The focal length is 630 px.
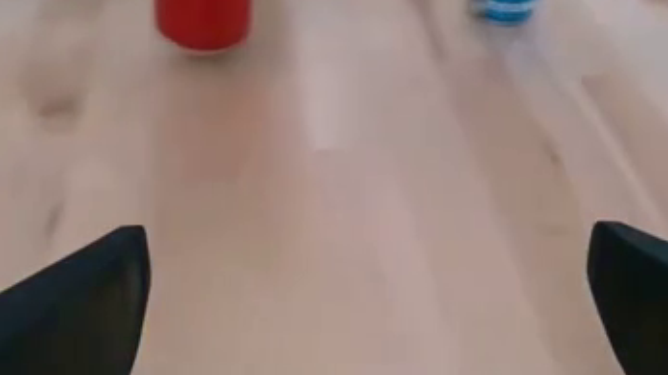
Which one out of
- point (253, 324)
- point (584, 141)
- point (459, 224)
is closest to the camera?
point (253, 324)

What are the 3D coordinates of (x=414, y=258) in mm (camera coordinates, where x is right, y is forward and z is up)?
(41, 324, -36)

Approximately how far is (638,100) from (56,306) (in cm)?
42.4

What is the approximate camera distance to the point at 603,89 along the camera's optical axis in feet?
1.401

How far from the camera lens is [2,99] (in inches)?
15.21

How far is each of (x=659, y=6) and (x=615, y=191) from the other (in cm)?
22.4

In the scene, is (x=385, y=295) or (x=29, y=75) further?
(x=29, y=75)

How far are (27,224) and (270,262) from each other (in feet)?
0.429

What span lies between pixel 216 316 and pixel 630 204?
0.236 m

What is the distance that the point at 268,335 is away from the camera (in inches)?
11.45

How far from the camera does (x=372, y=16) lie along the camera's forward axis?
470 millimetres

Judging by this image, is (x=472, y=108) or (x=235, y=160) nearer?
(x=235, y=160)

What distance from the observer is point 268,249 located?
32.3cm

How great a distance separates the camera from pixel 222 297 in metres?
0.302

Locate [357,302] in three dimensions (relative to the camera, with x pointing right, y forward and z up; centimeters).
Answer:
(1.1, 30.5, -5.5)

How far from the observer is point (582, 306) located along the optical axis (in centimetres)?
31.2

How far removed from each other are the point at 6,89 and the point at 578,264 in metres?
0.360

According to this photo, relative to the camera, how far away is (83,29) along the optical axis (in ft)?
1.444

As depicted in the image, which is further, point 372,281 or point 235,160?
point 235,160

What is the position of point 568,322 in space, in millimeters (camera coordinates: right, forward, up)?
(111, 306, -64)

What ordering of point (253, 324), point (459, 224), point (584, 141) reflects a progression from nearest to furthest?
1. point (253, 324)
2. point (459, 224)
3. point (584, 141)

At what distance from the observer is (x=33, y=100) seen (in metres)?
0.386

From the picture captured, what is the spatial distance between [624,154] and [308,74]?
20.4cm
